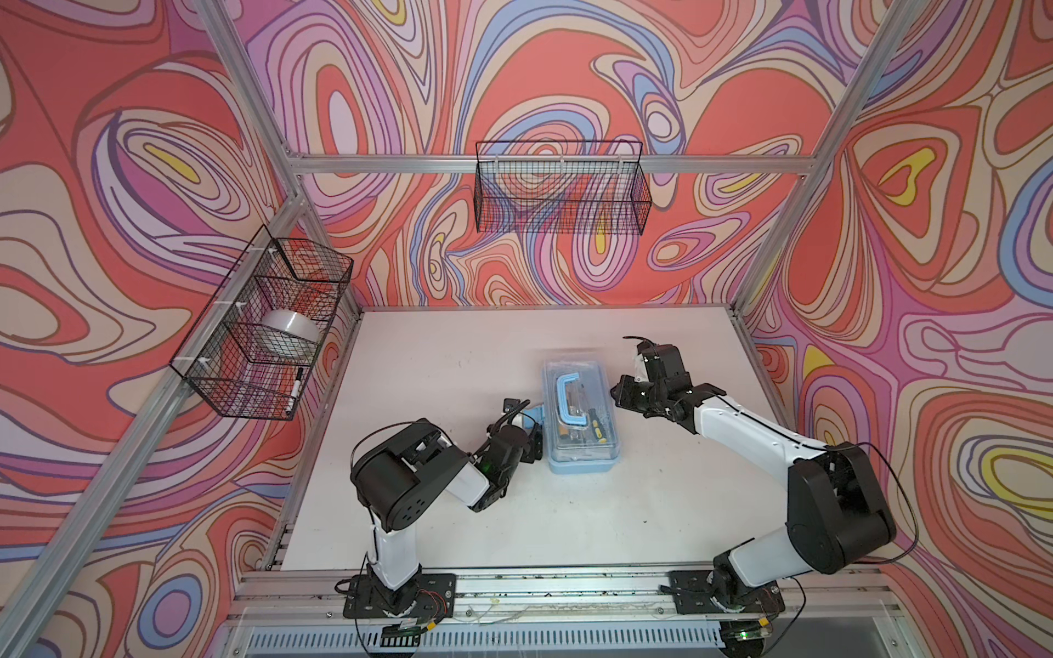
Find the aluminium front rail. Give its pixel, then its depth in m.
(564, 610), 0.734 m
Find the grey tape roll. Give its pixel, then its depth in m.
(291, 333), 0.726 m
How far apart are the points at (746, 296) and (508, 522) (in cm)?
96.6
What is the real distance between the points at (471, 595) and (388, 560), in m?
0.258
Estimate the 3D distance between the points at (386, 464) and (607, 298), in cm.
92.0
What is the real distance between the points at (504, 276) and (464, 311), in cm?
18.7
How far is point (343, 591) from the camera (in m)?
0.735
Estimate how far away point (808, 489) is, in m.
0.443
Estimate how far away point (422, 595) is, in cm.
73.8
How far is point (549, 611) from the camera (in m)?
0.736
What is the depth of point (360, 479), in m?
0.503
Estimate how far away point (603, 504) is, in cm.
86.5
